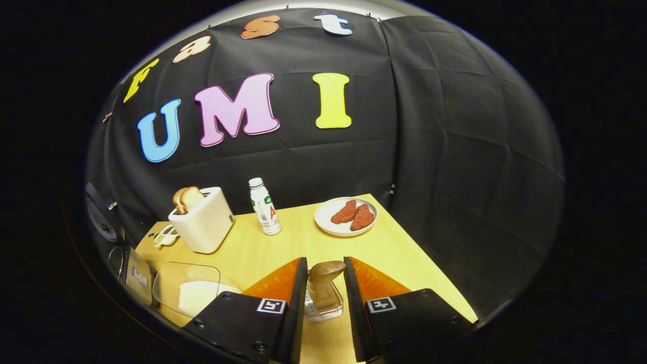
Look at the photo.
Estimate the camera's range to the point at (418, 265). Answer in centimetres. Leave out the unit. 28.8
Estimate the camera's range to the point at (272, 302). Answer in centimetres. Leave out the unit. 6.2
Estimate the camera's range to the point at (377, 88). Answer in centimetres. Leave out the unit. 67.1
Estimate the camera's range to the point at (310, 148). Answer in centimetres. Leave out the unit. 70.9
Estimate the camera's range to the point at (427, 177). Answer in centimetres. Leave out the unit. 70.5
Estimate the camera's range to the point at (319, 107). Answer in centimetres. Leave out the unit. 64.8
